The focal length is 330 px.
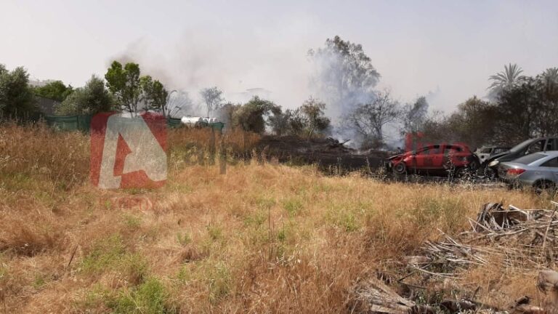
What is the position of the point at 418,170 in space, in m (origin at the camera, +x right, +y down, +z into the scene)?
(5.17, 0.50, 12.19)

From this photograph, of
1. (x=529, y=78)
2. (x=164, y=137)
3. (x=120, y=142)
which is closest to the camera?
(x=120, y=142)

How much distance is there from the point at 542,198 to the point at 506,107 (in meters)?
15.5

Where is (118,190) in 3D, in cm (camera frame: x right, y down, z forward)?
(-315, 65, 645)

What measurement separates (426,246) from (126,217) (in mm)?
3875

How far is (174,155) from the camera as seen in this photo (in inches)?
359

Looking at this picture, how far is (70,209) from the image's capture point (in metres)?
4.83

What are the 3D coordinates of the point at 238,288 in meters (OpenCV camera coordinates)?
(-0.31, 1.01, 2.52)

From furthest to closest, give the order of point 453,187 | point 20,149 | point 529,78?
point 529,78, point 453,187, point 20,149

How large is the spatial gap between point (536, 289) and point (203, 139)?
10.8 meters

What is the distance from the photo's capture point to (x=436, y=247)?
11.8ft

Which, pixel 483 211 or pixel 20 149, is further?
pixel 20 149

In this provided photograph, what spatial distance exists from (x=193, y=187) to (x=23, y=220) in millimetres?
3127

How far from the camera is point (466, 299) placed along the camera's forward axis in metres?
2.40

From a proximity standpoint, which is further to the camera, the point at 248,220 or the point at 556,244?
the point at 248,220

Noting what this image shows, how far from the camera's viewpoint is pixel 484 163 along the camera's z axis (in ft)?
39.9

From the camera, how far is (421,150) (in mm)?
12312

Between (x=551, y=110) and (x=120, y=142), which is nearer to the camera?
(x=120, y=142)

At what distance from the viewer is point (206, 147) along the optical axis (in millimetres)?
11039

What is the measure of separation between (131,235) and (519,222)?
188 inches

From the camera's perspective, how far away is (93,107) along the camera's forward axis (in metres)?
19.9

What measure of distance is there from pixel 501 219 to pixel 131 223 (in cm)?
481

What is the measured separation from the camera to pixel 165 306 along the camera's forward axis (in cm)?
250
